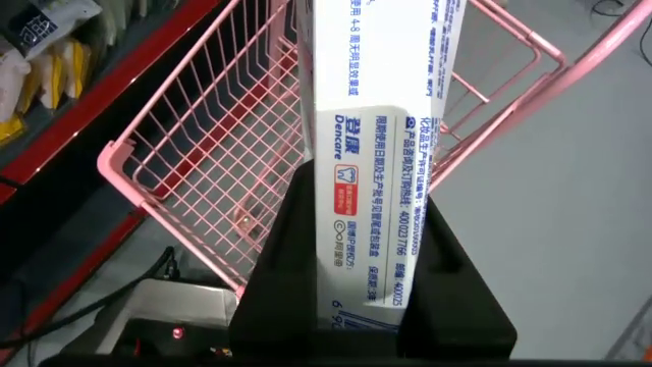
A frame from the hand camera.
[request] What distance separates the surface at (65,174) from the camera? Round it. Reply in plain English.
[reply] The surface at (65,174) has a depth from the camera of 77 cm.
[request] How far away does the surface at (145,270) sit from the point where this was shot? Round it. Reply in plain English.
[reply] The picture puts the surface at (145,270) at a depth of 109 cm.
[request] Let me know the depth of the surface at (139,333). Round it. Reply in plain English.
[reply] The range from the camera to the surface at (139,333) is 83 cm.
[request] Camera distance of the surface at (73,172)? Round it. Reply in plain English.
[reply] The distance from the camera to the surface at (73,172) comes out to 79 cm.
